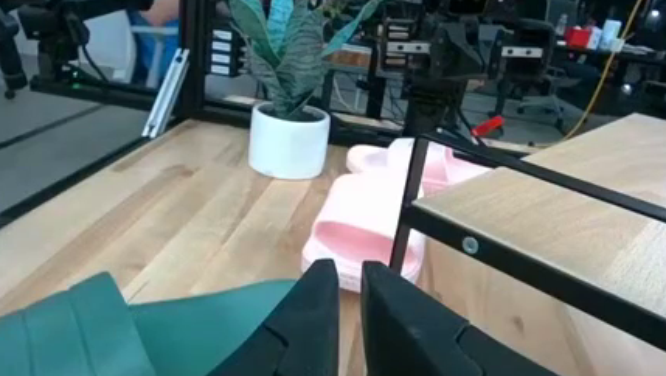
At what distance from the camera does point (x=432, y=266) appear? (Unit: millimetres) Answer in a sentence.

From where the picture was taken, point (x=432, y=266) is about 476 millimetres away.

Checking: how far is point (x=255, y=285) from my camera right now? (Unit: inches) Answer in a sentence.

Looking through the camera, point (x=255, y=285) is about 15.8 inches away.

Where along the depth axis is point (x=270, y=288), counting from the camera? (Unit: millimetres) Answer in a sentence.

Measured from the camera, point (x=270, y=288) is 386 millimetres away.

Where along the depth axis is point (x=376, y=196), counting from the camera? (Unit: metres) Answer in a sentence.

The camera sees point (x=376, y=196) at a depth of 0.462 metres.

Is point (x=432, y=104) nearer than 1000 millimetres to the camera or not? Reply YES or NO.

YES

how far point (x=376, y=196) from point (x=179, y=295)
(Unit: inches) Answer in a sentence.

The 3D distance between point (x=376, y=196) and point (x=179, y=295) comes to 7.5 inches.

